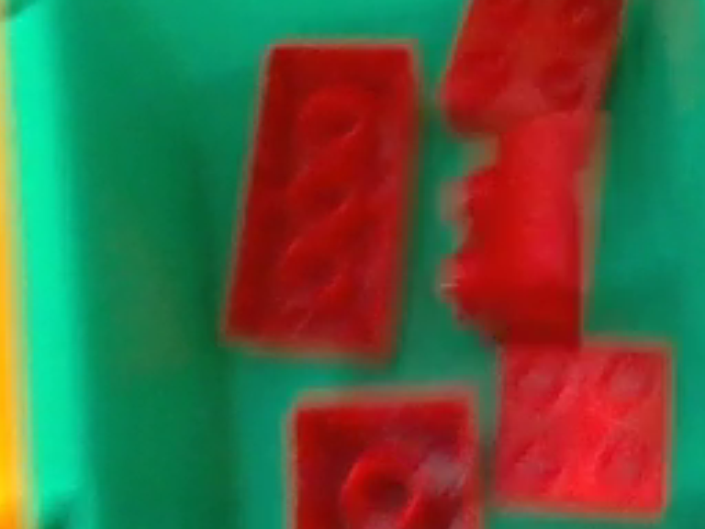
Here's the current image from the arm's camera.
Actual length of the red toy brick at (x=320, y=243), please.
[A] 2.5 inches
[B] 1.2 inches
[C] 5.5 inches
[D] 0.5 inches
[A]

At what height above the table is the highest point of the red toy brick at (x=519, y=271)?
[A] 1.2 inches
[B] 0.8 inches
[A]

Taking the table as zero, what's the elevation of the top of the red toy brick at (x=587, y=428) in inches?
0.7 inches

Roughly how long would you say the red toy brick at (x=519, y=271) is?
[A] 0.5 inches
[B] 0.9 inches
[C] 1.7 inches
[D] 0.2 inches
[C]

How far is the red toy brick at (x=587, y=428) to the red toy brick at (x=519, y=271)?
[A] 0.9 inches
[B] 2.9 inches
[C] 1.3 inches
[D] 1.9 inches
[C]

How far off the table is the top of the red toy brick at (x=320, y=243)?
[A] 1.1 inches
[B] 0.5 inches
[A]

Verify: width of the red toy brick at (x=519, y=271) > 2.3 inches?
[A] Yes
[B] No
[B]

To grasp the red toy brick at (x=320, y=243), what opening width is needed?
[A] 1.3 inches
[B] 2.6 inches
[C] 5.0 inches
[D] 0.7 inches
[A]

